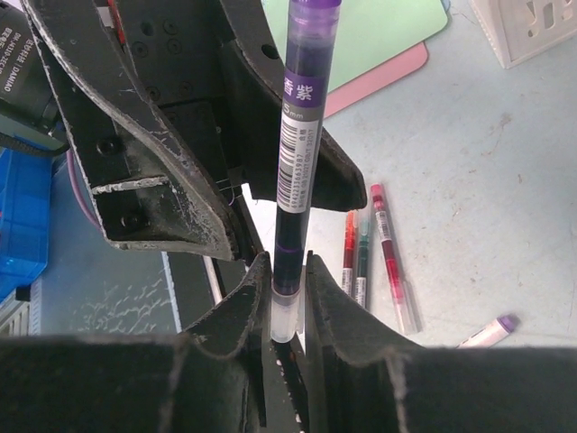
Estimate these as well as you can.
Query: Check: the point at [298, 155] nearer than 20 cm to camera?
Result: Yes.
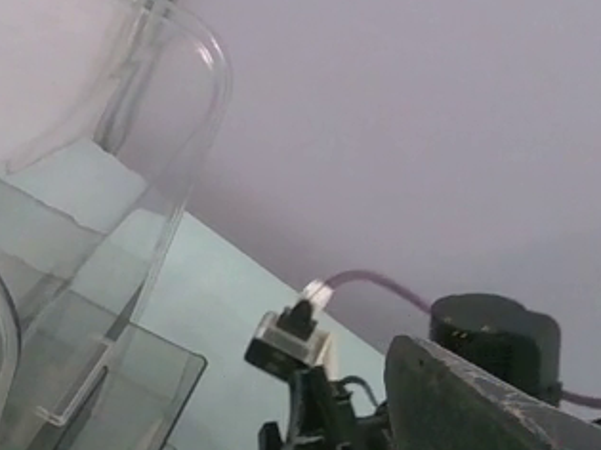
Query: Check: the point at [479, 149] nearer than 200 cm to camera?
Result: Yes.
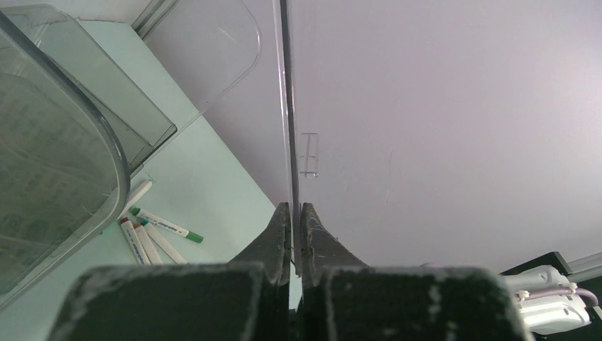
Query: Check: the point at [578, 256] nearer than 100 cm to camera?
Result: Yes.
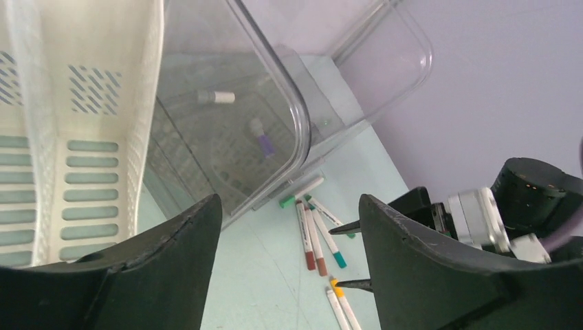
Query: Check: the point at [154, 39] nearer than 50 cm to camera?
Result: Yes.
